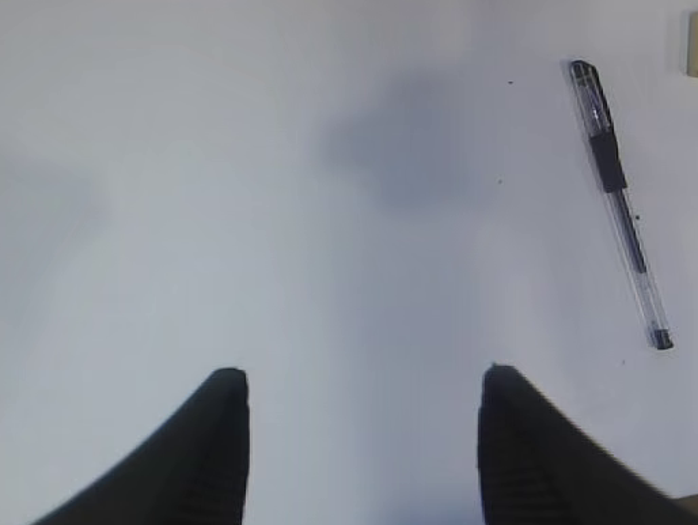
Need to know the nearer one: the surface at (27, 110) or the surface at (693, 426).
a. the surface at (27, 110) b. the surface at (693, 426)
Answer: a
distance camera the surface at (539, 289)
a. 34 cm b. 16 cm
Answer: a
Give the depth of the pen at (617, 201) relative to the camera.
a. 34 cm b. 24 cm
Answer: a
Could you estimate how far the surface at (431, 70) is from the camera?
a. 9 cm b. 5 cm c. 33 cm d. 17 cm
Answer: c
depth from camera for the surface at (615, 210)
a. 34 cm b. 18 cm
Answer: a
Can you tell how far the surface at (30, 350) is from the camera?
a. 57 cm b. 30 cm c. 109 cm d. 16 cm
Answer: b
From this vantage point, how far off is the surface at (337, 473)?
a. 21 cm b. 32 cm c. 49 cm d. 74 cm
Answer: b
